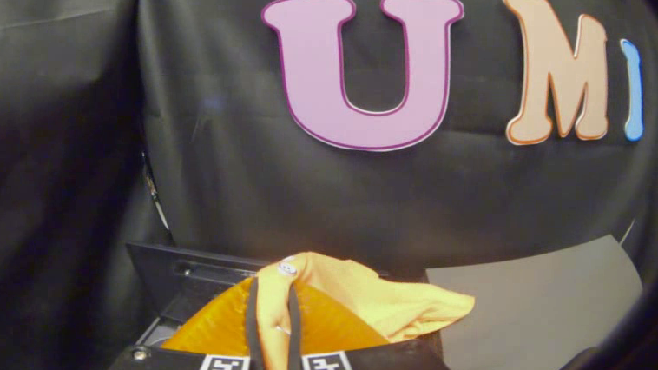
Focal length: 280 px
Operator: Say which is more distant from the camera: the point at [490, 21] or the point at [39, 153].
Robot: the point at [490, 21]
Operator: The point at [311, 340] and the point at [341, 172]: which one is nearer to the camera?
Robot: the point at [311, 340]
Operator: Which object, the point at [452, 221] or the point at [65, 257], has more distance to the camera?
Robot: the point at [452, 221]
Operator: Camera-to-point at [299, 104] range, in inches?
Robot: 17.6 in
Operator: What's the distance between the point at [490, 21] and the point at [65, 257], in inches?
Robot: 31.0 in
Operator: Straight-line distance, the point at [299, 104] to the point at [39, 153], in inches?
Robot: 16.2 in
